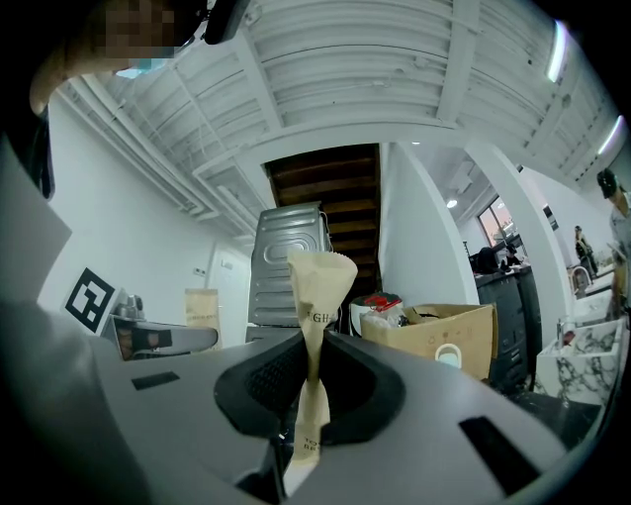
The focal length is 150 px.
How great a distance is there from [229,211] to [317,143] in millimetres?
1435

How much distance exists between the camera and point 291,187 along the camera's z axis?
170.9 cm

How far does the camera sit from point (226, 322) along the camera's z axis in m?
2.177

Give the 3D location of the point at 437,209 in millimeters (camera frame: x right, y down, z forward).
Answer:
(813, -291, 815)

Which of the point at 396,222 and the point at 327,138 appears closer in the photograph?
the point at 327,138

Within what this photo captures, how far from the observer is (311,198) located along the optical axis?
1.726 m

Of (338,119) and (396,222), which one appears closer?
(338,119)

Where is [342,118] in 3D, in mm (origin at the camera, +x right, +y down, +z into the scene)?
(230, -1147, 1022)

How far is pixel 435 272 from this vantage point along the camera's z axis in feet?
2.932

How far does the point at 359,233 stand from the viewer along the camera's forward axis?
1949 mm

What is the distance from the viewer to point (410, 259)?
129.2 centimetres

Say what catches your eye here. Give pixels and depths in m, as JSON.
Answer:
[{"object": "printed tan wrapper", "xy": [321, 281], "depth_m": 0.090}]

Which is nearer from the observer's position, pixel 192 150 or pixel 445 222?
pixel 445 222

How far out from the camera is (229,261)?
248.0cm

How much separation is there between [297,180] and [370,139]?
0.894 meters

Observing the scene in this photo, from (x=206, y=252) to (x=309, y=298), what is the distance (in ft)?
8.260

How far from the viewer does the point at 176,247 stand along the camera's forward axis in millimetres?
1507

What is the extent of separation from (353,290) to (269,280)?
1944mm
